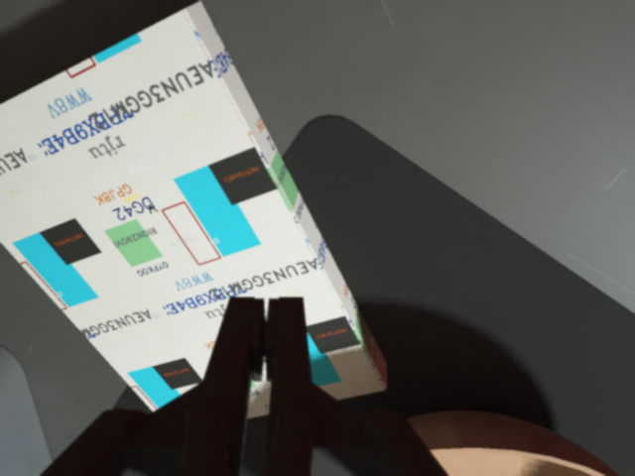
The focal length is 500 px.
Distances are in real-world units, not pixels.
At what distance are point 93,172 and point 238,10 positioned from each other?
85mm

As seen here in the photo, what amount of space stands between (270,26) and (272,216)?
72 mm

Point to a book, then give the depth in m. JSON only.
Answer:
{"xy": [169, 214], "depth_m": 0.208}

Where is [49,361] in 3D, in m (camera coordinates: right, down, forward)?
(-0.160, 0.074, 0.298)

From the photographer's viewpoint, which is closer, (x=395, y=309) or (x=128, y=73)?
(x=128, y=73)

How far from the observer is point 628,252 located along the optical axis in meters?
0.22

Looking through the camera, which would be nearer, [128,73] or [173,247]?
[128,73]

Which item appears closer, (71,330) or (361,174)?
(361,174)

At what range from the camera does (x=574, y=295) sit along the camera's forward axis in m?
0.23

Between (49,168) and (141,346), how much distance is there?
10.0cm

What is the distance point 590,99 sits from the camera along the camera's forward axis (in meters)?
0.18

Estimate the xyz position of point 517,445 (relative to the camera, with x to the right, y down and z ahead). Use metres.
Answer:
(0.086, 0.089, 0.215)

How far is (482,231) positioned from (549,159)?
0.04 metres

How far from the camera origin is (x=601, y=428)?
27.8 centimetres

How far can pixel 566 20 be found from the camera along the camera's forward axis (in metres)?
0.17

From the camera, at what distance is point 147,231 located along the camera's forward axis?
214 millimetres

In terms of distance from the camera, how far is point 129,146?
7.58 inches

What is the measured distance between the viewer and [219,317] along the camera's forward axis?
238mm
